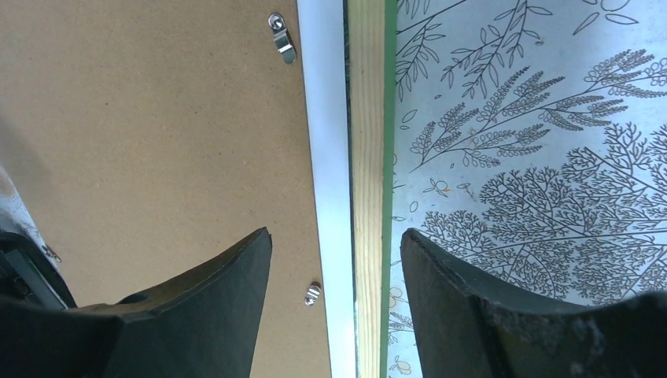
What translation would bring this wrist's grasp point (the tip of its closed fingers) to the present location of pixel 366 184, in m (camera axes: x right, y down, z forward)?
(0.016, -0.023, 0.028)

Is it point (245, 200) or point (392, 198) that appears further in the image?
point (245, 200)

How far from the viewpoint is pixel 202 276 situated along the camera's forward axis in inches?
3.51

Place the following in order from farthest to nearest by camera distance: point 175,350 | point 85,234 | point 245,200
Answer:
1. point 85,234
2. point 245,200
3. point 175,350

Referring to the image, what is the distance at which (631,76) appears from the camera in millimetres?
128

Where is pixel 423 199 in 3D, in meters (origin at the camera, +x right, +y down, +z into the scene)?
(0.047, 0.004, 0.183)

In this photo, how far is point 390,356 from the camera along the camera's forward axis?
0.248 m

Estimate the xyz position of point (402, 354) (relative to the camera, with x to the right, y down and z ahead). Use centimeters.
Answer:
(4.7, 11.6, 24.2)

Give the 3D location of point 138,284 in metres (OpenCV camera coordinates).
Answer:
(-0.181, 0.084, 0.309)

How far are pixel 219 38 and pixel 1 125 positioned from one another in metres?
0.241

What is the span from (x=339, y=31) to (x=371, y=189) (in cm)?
7.7

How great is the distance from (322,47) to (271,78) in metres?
0.032

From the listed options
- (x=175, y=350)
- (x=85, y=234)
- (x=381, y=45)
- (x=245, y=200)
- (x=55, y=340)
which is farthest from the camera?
(x=85, y=234)

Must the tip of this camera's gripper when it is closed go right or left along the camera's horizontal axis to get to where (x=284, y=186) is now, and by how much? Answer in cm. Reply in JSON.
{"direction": "left", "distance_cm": 3.0}

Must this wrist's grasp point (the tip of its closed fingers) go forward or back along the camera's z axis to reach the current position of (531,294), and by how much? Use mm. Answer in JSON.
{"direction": "back", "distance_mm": 73}

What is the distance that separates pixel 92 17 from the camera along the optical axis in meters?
0.195

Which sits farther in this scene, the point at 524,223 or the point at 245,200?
the point at 245,200

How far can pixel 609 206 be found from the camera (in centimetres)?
15.0

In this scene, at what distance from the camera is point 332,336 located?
0.250 metres

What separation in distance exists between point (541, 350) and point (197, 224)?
0.232 meters

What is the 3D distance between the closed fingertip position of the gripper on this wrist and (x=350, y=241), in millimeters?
55

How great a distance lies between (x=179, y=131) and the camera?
209 millimetres

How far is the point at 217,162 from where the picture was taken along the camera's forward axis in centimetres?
21.0

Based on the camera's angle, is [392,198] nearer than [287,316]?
Yes

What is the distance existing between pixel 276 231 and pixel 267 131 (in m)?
0.067

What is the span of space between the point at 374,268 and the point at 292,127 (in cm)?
9.2

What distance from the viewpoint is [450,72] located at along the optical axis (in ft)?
0.496
